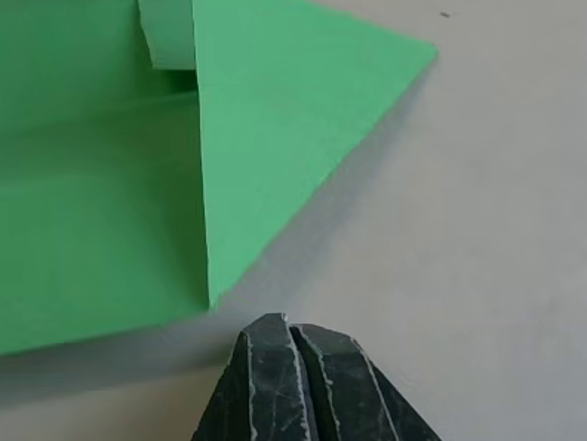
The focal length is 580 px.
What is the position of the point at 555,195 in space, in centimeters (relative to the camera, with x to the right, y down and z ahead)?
(5.4, -0.5, 12.4)

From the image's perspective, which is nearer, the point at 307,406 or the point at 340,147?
the point at 307,406

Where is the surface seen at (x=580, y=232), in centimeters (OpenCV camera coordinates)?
(5.7, 0.3, 11.8)

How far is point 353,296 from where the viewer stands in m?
0.11

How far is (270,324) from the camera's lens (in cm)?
8.4

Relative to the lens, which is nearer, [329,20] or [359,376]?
[359,376]

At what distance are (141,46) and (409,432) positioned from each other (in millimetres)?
121

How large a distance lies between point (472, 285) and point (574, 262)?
2.1 centimetres

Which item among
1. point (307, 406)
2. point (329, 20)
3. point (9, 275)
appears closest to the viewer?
point (307, 406)

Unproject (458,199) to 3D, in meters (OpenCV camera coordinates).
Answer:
(0.034, -0.004, 0.123)

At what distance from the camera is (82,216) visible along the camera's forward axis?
0.328ft

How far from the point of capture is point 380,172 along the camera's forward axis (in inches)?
5.00

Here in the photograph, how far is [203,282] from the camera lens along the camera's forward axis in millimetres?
97

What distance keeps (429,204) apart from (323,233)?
0.02 metres

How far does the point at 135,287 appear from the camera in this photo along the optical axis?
0.10 m

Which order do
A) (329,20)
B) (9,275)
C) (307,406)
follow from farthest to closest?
(329,20)
(9,275)
(307,406)

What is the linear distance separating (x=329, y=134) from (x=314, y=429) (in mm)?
73

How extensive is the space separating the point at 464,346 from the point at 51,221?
0.08 meters

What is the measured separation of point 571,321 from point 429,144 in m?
0.05

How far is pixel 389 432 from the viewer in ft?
0.21

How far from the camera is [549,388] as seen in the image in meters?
0.10

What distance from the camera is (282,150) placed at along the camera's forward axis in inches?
4.55
